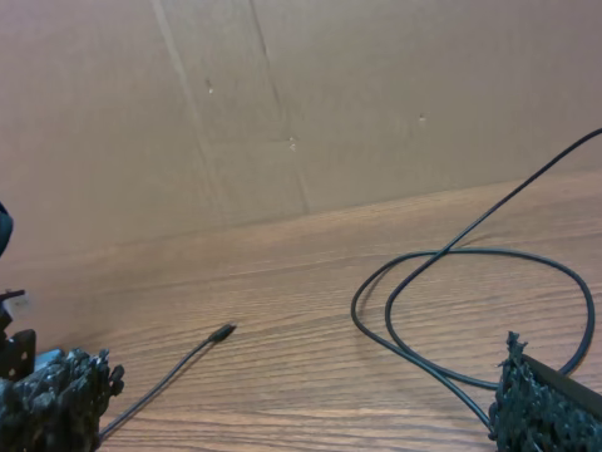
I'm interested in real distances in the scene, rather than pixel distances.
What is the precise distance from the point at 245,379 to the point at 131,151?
47.5cm

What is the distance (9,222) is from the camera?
0.401 m

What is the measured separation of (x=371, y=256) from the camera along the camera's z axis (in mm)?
492

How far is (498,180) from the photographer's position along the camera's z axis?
577mm

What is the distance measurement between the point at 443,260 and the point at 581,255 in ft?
0.425

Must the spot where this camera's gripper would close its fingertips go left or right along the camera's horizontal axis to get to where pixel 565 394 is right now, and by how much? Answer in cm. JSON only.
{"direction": "right", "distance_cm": 4.7}

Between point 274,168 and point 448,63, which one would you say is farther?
point 274,168

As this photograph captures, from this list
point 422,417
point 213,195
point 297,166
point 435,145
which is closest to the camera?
point 422,417

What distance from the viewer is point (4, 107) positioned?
0.699 metres

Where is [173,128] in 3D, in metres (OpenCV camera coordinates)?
(-0.203, -0.155, 0.651)

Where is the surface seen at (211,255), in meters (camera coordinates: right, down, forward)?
(-0.136, 0.045, 0.620)

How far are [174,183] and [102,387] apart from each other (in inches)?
24.99

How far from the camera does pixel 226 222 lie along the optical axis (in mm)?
707

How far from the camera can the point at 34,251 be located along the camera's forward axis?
0.838m

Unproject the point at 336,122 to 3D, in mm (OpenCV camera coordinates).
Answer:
(52, -151, 592)

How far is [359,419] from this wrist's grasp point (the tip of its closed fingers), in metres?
0.234

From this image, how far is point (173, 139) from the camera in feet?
2.163

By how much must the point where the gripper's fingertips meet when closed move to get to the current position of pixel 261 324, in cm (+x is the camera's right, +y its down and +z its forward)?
(-4.3, 7.0, 33.9)

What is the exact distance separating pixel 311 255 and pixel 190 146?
283mm

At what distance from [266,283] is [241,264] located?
77 millimetres

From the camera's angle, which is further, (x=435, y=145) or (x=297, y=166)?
(x=297, y=166)

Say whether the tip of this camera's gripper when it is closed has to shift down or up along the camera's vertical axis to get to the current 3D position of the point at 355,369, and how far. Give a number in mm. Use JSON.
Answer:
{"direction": "down", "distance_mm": 86}

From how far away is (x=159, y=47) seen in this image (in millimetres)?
598

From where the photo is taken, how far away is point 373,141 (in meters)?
0.592

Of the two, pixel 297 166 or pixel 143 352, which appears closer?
pixel 143 352

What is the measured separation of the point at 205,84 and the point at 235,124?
2.85 inches

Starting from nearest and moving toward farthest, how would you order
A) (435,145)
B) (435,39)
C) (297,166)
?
(435,39) < (435,145) < (297,166)
